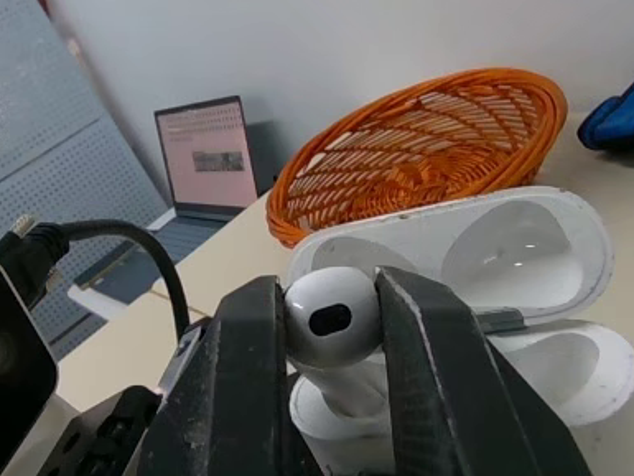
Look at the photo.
distance camera the white earbud at pixel (330, 308)
Give it in inches. Digits only. 3.8
distance camera pixel (22, 170)
Give it in inches. Digits only. 55.2
distance camera pixel (478, 282)
Give it in inches. Digits only. 4.6
distance camera pixel (545, 285)
Give it in inches. Digits only. 4.5
distance camera pixel (190, 196)
Give it in inches. Digits only. 46.1
